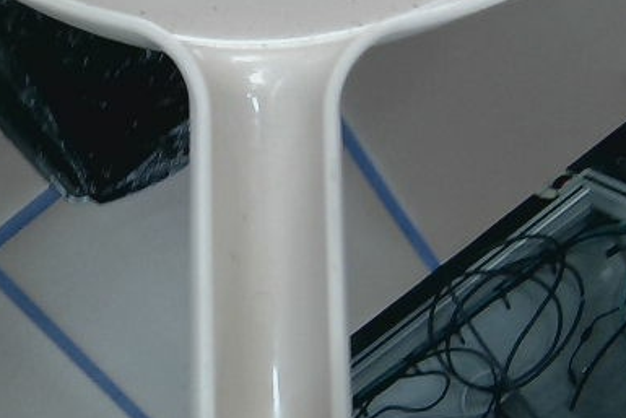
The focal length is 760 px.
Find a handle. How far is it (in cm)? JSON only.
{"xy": [270, 358], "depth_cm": 15.5}
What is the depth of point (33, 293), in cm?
50.3
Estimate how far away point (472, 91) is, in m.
0.514
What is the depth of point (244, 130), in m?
0.161
